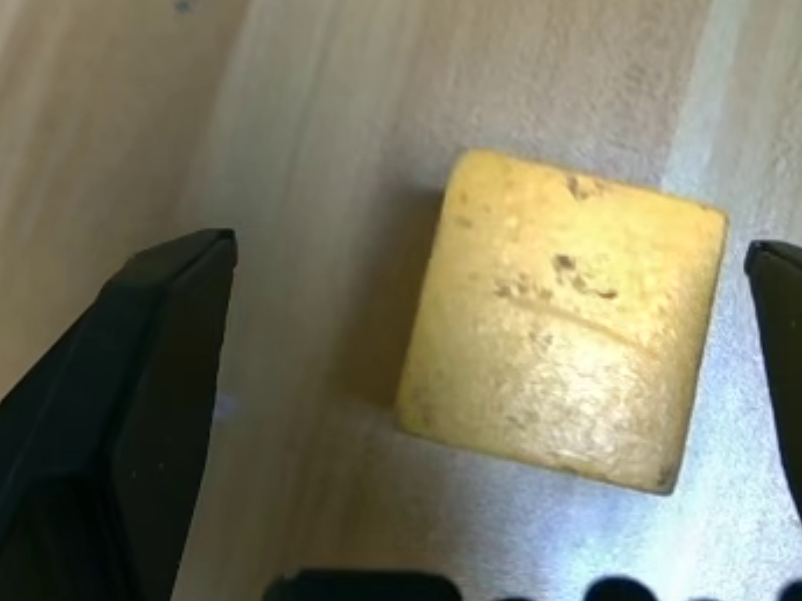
Edge to edge, the yellow block spans four centimetres.
